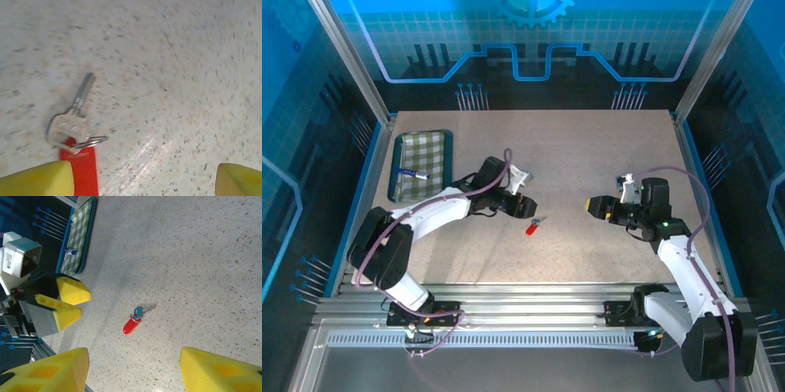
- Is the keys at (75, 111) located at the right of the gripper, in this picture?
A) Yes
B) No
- B) No
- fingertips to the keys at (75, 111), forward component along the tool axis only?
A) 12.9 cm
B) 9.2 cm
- B) 9.2 cm
